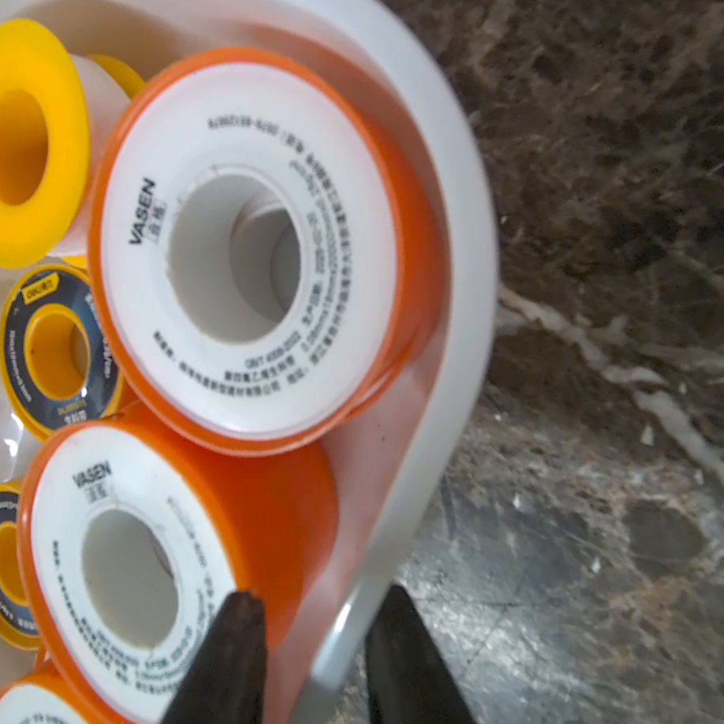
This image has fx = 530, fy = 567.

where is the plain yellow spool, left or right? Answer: Left.
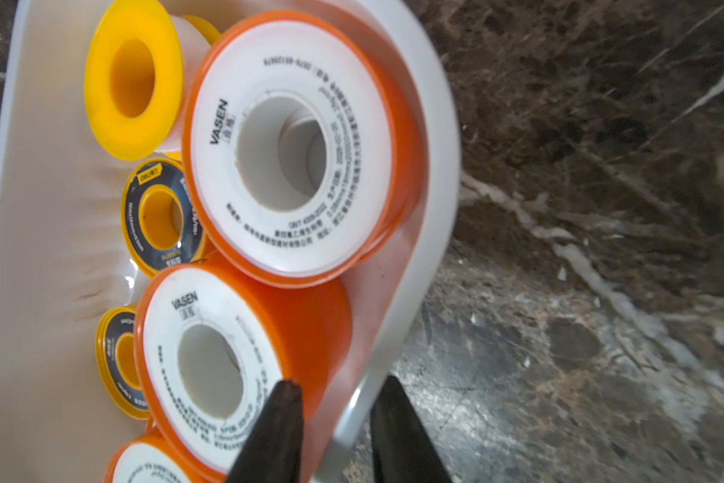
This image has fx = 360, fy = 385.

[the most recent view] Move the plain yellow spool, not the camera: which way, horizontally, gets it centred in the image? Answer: Right.
